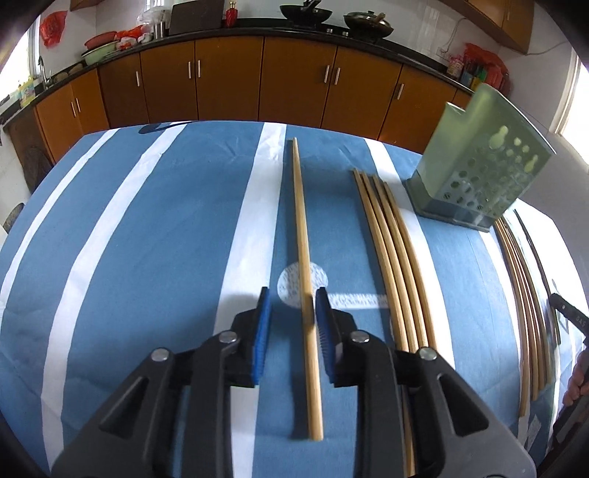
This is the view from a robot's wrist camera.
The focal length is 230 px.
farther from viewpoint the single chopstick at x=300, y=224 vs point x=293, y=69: point x=293, y=69
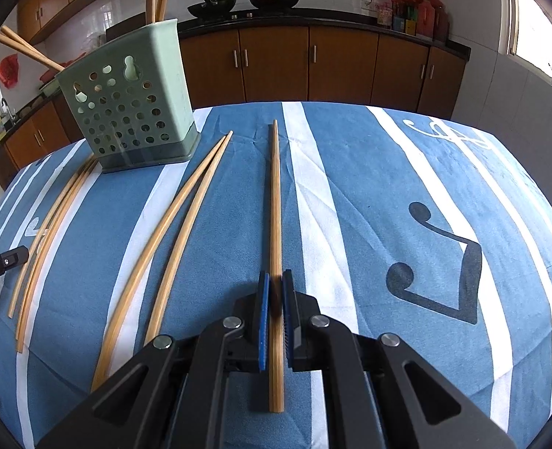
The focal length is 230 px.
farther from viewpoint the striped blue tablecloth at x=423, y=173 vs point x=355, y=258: the striped blue tablecloth at x=423, y=173
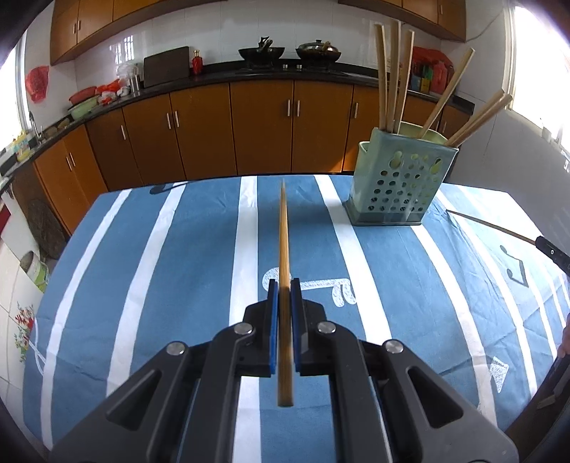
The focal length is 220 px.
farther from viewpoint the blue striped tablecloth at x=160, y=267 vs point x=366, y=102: point x=366, y=102
